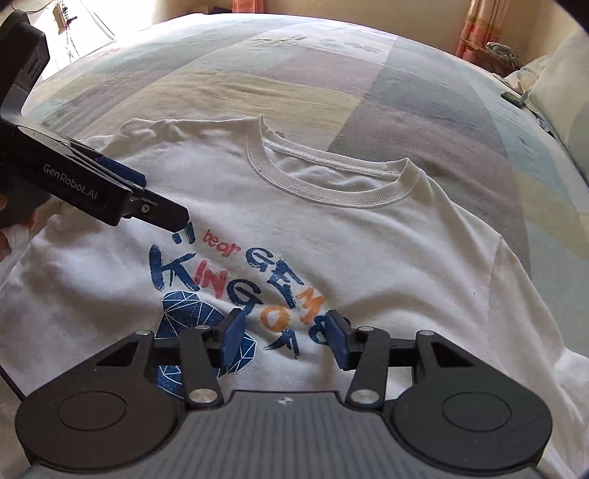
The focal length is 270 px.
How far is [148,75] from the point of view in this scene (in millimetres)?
397

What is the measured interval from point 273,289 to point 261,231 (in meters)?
0.047

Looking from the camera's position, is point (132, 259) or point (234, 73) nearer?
point (132, 259)

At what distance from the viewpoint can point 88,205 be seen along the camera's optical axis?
0.121 metres

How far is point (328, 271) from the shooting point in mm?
175

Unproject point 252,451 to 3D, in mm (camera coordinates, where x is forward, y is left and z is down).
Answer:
(41, 6, 36)

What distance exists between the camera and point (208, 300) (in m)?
0.161

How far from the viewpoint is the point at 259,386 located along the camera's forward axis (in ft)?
0.448

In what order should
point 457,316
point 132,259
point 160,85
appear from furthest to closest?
1. point 160,85
2. point 132,259
3. point 457,316

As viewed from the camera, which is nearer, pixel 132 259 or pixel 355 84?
pixel 132 259

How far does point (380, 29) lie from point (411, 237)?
2182 millimetres

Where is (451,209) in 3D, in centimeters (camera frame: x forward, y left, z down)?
(20.0, -14.1, -3.8)

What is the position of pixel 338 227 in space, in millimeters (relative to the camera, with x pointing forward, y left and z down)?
(198, -39, -19)

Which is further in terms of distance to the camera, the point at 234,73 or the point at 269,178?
the point at 234,73

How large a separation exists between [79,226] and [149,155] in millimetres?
105

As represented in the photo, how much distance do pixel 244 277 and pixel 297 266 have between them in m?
0.035

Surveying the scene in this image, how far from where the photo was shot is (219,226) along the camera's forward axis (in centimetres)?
19.9

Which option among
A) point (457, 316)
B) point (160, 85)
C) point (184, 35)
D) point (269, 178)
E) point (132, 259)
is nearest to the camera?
point (457, 316)

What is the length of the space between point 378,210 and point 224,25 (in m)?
0.953

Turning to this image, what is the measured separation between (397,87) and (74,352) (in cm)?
54.2

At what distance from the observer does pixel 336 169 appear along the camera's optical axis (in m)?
0.234

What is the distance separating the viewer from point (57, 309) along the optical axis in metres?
0.153

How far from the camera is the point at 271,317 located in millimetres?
157
